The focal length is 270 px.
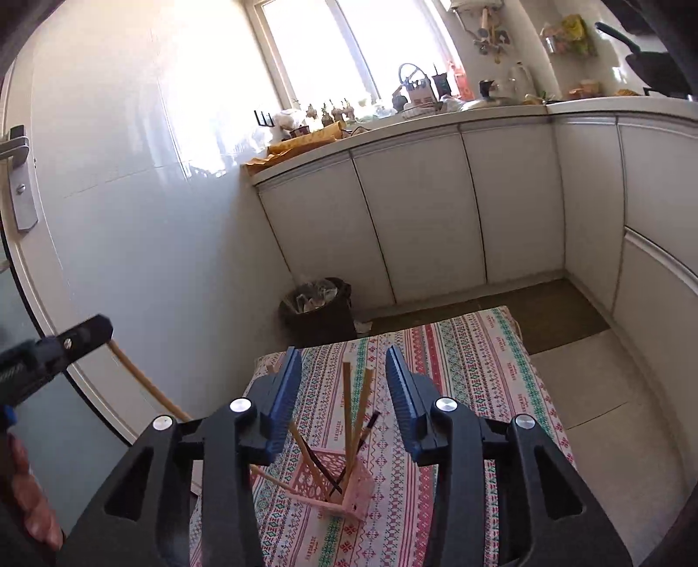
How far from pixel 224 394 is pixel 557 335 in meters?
1.091

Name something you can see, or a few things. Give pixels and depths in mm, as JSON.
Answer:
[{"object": "cluttered counter", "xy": [437, 120], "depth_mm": 737}]

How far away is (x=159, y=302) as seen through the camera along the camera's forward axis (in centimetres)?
50.4

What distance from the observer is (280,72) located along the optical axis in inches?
48.59

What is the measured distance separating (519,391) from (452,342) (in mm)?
180

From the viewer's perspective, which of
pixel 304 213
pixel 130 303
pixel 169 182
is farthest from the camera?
pixel 304 213

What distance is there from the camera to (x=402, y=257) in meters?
1.019

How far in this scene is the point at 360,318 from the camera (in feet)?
3.947

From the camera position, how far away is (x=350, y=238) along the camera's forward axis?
40.00 inches

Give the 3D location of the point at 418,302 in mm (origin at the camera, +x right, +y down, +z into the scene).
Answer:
(312, 59, 1113)

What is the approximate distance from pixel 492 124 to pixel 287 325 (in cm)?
105.8

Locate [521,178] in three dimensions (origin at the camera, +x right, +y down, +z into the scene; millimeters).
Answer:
(650, -406, 773)

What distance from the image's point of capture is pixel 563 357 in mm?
644

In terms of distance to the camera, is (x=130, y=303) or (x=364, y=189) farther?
(x=364, y=189)

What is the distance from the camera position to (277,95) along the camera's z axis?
1315 mm

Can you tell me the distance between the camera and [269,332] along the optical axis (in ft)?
2.969

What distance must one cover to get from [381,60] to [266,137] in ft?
2.744

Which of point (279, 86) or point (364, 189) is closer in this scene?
point (364, 189)
